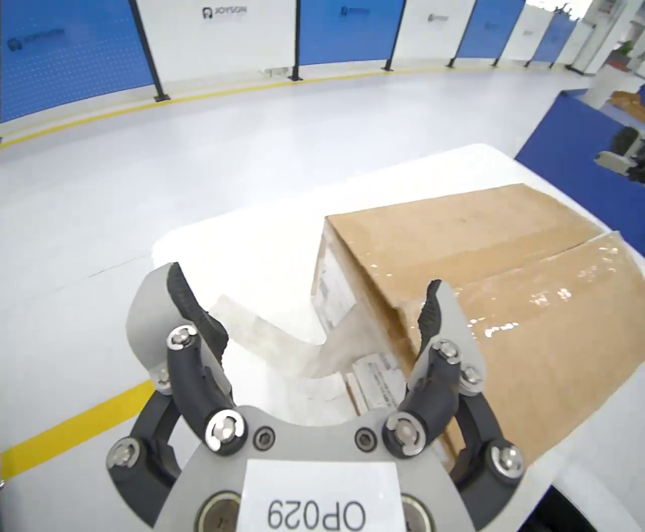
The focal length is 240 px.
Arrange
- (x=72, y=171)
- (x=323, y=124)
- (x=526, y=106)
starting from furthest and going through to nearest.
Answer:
(x=526, y=106)
(x=323, y=124)
(x=72, y=171)

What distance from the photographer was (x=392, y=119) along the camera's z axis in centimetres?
221.6

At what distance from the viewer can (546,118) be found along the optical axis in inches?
30.95

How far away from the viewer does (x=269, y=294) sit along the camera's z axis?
1.194 ft

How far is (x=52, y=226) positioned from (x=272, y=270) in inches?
63.06

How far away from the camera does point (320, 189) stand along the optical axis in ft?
1.72

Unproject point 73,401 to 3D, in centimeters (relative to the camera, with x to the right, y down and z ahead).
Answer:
(-86.1, 46.9, 79.5)

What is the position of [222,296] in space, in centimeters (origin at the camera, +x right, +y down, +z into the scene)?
(-13.3, 3.8, 35.2)

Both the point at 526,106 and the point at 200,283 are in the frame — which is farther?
the point at 526,106

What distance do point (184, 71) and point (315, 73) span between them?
4.569 ft

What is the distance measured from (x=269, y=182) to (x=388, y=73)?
2.72m

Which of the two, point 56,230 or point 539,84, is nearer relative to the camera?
point 56,230

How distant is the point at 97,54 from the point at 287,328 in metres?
2.73

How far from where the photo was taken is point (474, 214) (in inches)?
10.44

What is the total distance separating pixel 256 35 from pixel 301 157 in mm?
1486

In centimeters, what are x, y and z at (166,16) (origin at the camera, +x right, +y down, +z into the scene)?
(-116.0, -199.5, 170.2)

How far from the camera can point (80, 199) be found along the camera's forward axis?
1.34 m

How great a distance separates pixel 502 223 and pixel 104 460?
1192 millimetres

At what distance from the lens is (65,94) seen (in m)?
1.71

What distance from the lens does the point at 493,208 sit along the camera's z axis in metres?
0.28

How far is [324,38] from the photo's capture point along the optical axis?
2.40 m

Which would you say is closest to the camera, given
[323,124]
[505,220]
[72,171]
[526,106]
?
[505,220]

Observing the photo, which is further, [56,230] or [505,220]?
[56,230]
